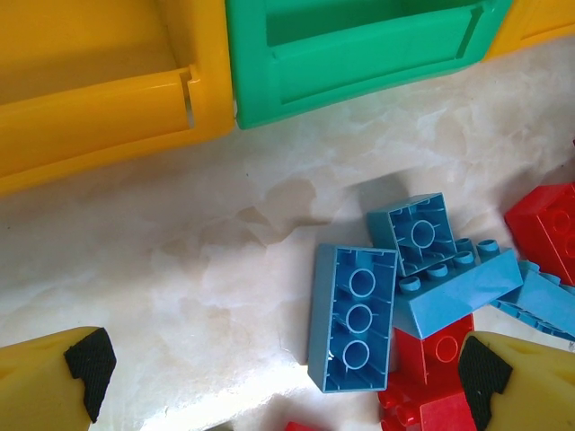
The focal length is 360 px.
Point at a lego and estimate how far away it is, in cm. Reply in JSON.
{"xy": [454, 287], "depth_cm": 16.0}
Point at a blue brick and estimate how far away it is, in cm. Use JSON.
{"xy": [354, 283], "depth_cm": 16.4}
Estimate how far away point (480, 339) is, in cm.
8.6
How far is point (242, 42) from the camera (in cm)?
10.8
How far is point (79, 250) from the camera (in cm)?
14.6
